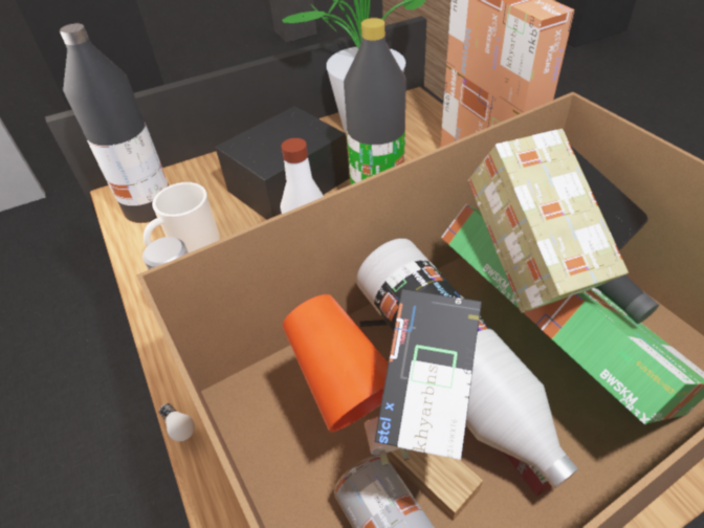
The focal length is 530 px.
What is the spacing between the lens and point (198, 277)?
56.3 cm

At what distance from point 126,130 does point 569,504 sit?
765 mm

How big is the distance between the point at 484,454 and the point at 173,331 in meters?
0.375

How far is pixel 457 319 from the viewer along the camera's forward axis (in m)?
0.426

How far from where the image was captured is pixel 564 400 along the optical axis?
0.640m

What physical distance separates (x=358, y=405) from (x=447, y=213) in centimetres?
30.5

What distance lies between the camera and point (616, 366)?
0.503 metres

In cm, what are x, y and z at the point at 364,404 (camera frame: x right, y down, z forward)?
(1.3, 14.7, 55.5)

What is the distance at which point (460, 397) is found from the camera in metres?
0.407

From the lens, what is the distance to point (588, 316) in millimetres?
528

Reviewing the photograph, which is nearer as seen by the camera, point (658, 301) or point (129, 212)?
point (658, 301)

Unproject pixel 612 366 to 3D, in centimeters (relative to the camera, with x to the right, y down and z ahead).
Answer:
(25.0, 9.8, 50.6)

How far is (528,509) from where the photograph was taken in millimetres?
557

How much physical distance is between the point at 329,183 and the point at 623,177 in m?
0.468

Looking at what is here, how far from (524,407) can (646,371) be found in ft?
0.380

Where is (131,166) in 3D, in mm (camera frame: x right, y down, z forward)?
(-343, -152, 840)

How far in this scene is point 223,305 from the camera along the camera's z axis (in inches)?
23.95

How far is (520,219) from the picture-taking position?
508 millimetres

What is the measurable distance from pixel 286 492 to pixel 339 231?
300 mm
